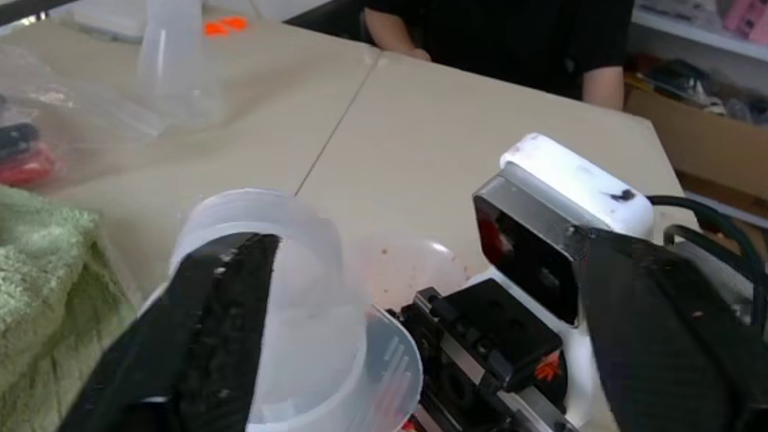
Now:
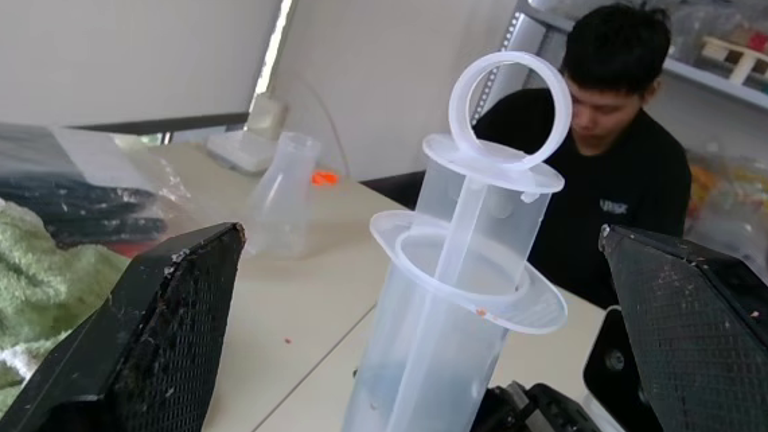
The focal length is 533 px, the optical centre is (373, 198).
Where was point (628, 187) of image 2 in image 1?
out of view
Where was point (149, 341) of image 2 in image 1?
on the gripper
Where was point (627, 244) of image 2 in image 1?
on the gripper
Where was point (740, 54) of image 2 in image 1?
out of view
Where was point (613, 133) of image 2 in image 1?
out of view
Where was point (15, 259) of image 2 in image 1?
out of view
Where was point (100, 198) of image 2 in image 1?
out of view
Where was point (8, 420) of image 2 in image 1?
on the gripper
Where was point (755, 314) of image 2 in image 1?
on the gripper
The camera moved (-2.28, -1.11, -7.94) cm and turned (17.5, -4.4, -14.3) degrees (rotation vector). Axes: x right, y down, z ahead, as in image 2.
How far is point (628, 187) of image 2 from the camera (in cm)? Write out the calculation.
In image 1: out of view, so can't triangulate
Depth ≈ 105.3 cm
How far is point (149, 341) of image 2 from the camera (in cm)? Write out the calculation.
In image 1: it moves with the camera, so can't triangulate
Depth ≈ 6.4 cm
